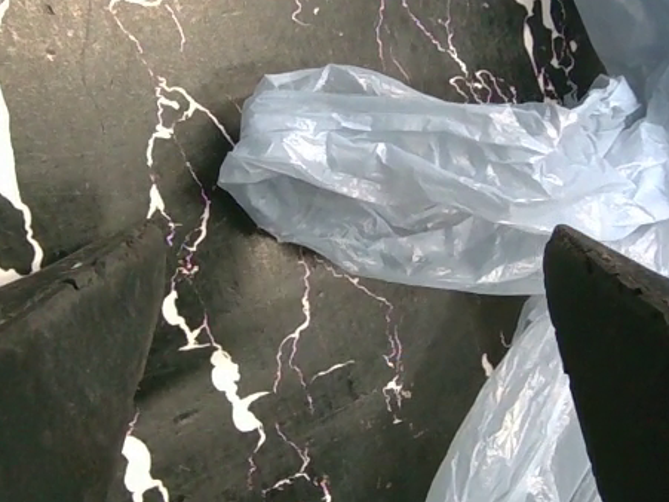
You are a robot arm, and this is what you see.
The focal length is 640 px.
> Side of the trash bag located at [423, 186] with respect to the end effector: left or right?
right
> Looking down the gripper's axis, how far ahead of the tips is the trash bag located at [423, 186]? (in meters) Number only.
0.023
